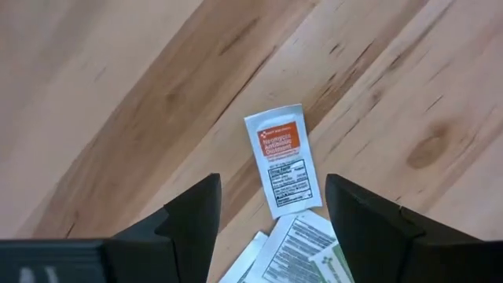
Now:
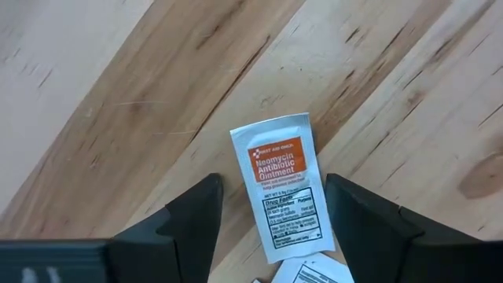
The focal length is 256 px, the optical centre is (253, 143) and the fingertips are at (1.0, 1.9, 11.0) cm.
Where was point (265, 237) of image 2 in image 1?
[270, 197]
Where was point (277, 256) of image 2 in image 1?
[278, 213]
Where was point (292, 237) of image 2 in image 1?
[290, 197]
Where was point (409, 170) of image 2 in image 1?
[373, 148]
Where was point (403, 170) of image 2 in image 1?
[369, 148]
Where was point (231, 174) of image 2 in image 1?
[244, 149]
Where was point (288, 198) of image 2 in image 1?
[287, 167]
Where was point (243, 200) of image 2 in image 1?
[255, 169]
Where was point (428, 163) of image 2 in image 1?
[385, 143]
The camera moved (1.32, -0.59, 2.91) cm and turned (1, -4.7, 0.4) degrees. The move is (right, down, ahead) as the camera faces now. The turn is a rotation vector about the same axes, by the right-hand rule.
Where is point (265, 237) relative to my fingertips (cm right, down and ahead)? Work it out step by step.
In image 1: (270, 197)
Lens distortion: small
Corrected for the turn = (270, 197) rotated by (-1, 4.7, -0.4) degrees = (292, 202)
Disparity in y = 202 − 237 = -35 px
Pixels from centre = 202 − 143 = 59 px
Depth = (focal length × move down − pixels from centre × move ahead) / disparity = (256 × (-0.59) − 59 × 2.91) / (-35) = (-151.04 − 171.69) / (-35) = -322.73 / (-35) = 9.2 cm
Right of the camera = (x − centre x) × depth / focal length = (265 − 253) × 9.2 / 256 = 0.4 cm
Down from the camera = (y − centre y) × depth / focal length = (237 − 143) × 9.2 / 256 = 3.4 cm
Offset = (right, down, depth) − fingertips = (0.4, 3.4, 9.2) − (1.0, 1.9, 11.0) = (-0.6, 1.5, -1.8) cm
Would closing now pinch that exact spot? yes
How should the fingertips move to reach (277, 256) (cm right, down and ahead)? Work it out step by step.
In image 1: (278, 213)
Lens distortion: small
Corrected for the turn = (278, 213) rotated by (-1, 4.7, -0.4) degrees = (300, 218)
Disparity in y = 218 − 256 = -38 px
Pixels from centre = 218 − 143 = 75 px
Depth = (focal length × move down − pixels from centre × move ahead) / disparity = (256 × (-0.59) − 75 × 2.91) / (-38) = (-151.04 − 218.25) / (-38) = -369.29 / (-38) = 9.7 cm
Right of the camera = (x − centre x) × depth / focal length = (277 − 253) × 9.7 / 256 = 0.9 cm
Down from the camera = (y − centre y) × depth / focal length = (256 − 143) × 9.7 / 256 = 4.3 cm
Offset = (right, down, depth) − fingertips = (0.9, 4.3, 9.7) − (1.0, 1.9, 11.0) = (-0.1, 2.4, -1.3) cm
Would closing now pinch that exact spot? no
